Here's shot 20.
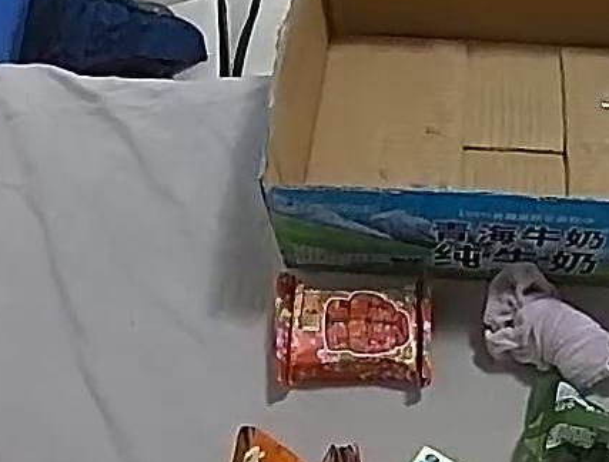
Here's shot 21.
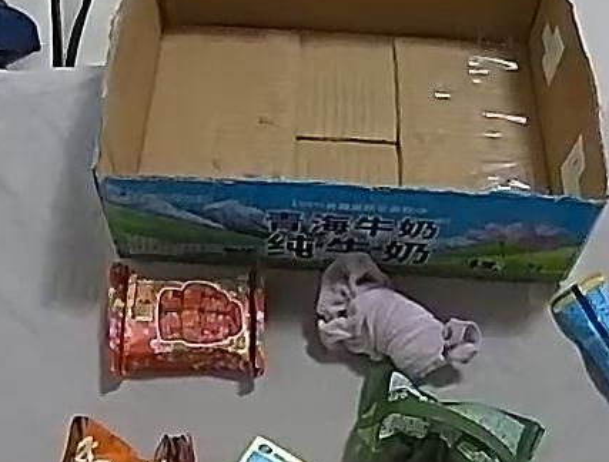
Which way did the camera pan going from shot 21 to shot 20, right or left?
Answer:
left
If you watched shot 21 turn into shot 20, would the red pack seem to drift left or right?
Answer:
right
